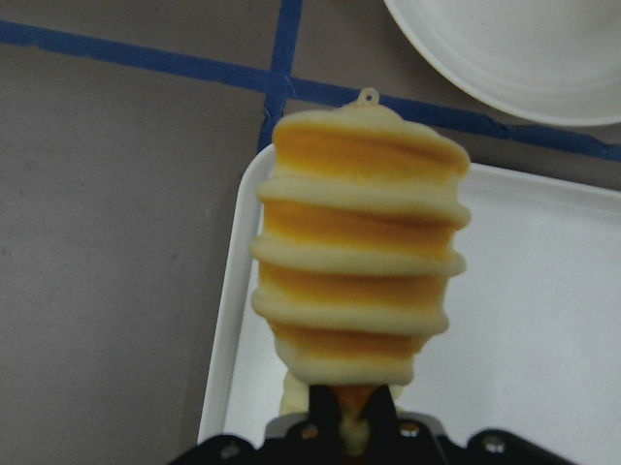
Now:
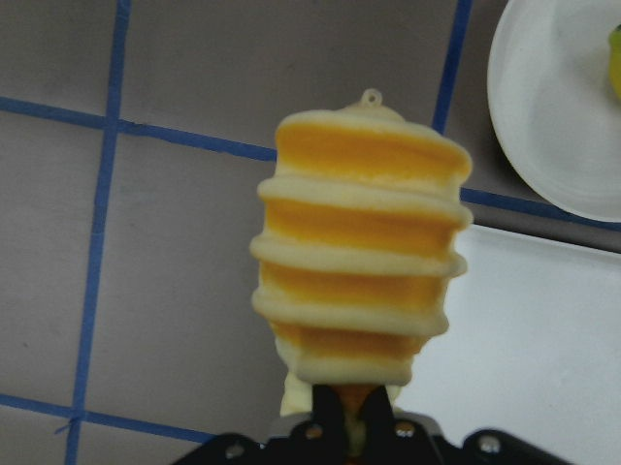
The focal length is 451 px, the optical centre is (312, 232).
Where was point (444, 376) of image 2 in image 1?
hidden
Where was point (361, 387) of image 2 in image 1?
on the gripper
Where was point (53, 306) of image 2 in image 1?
out of view
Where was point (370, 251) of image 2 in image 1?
moved
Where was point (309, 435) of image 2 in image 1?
on the gripper
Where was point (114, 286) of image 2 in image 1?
out of view
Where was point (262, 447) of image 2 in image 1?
on the gripper
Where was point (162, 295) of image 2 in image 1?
out of view
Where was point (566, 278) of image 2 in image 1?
[506, 228]
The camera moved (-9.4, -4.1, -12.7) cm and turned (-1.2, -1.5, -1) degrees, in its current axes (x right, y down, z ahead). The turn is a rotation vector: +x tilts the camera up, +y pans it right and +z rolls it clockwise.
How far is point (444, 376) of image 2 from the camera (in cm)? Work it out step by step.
Match in image 1: hidden, so can't triangulate
Depth by eye ~ 36.3 cm
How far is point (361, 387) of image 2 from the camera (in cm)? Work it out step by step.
Match in image 1: it moves with the camera, so can't triangulate
Depth by eye ~ 13.4 cm
